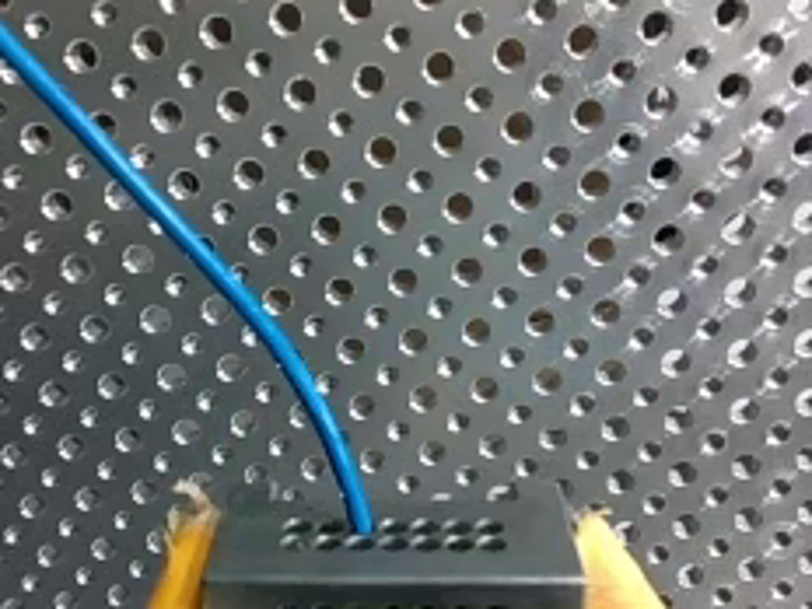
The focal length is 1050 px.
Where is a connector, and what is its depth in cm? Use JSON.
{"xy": [397, 551], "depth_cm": 12.5}
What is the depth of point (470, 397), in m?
0.340
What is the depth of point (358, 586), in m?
0.119
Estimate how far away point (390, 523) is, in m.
0.131
